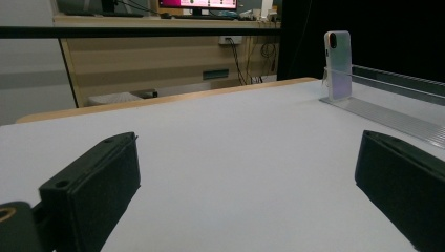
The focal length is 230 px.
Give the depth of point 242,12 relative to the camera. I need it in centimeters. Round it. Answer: about 214 centimeters
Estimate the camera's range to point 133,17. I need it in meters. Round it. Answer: about 1.46 meters
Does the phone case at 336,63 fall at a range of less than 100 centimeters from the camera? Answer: yes
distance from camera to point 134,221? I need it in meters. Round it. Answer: about 0.20 meters
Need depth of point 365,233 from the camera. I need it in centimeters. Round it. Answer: about 20 centimeters
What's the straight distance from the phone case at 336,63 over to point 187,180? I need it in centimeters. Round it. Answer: about 41 centimeters
